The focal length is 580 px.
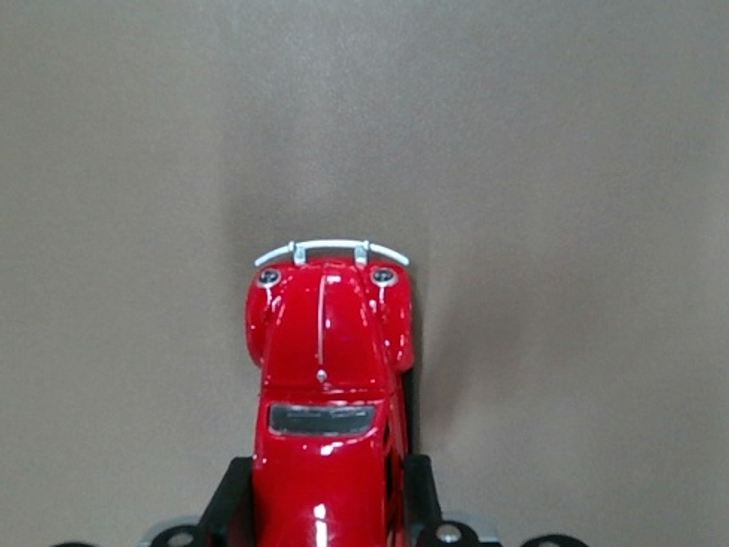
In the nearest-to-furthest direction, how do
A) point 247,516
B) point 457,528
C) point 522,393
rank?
point 457,528
point 247,516
point 522,393

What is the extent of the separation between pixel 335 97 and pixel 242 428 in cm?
10.2

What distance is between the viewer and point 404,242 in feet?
0.543

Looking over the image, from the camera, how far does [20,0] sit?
0.546 feet

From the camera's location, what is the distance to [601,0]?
153mm

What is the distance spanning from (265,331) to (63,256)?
0.072m

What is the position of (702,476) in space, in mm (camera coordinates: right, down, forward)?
(98, 59, 166)

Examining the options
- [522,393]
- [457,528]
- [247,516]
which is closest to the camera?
[457,528]

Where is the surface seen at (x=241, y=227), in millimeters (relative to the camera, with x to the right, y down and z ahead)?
(-36, -13, 169)

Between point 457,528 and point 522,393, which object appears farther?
point 522,393

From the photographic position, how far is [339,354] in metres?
0.144

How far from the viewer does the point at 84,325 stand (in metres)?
0.177

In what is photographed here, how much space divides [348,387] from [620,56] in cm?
11.4

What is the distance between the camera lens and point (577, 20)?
0.154 m

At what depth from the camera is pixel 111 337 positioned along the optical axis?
177 millimetres

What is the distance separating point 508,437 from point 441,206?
7.0 cm

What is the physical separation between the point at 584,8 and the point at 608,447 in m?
0.123

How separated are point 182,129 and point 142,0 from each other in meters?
0.038

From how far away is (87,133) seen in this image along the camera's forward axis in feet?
0.556

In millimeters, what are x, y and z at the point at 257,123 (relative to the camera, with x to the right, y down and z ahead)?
(-30, -43, 165)

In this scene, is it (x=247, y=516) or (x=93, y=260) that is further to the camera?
(x=93, y=260)

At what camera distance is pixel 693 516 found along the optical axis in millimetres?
168
